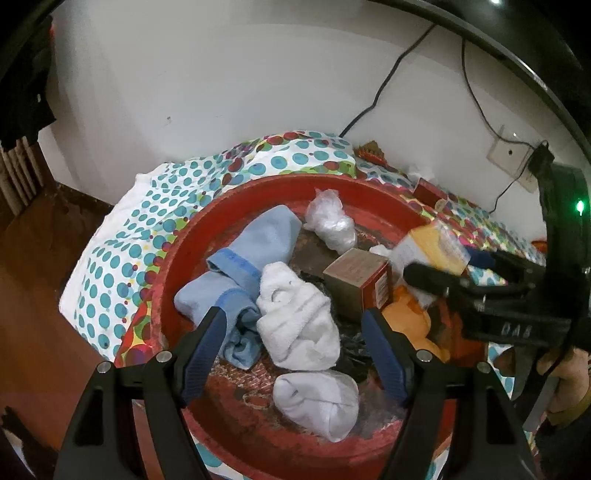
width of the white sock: 4.4 centimetres
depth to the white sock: 13.1 centimetres
